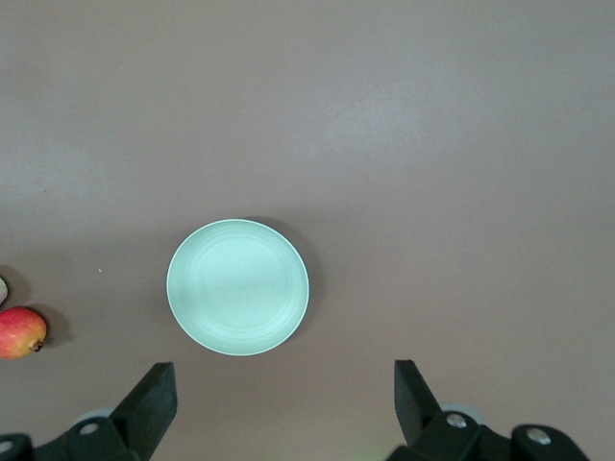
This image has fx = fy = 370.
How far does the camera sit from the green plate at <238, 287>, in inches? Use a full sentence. The distance between the lens and the green plate at <238, 287> is 23.8 in.
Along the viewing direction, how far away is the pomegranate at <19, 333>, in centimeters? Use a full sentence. The pomegranate at <19, 333> has a depth from the camera of 57.0 cm.
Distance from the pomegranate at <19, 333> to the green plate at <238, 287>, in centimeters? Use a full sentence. The distance from the green plate at <238, 287> to the pomegranate at <19, 333> is 34.2 cm.
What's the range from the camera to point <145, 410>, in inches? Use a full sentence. From where the picture was taken, point <145, 410> is about 4.8 in away.
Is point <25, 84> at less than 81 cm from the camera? yep
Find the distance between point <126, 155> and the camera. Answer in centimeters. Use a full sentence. The camera sees point <126, 155> at a depth of 57.7 cm.
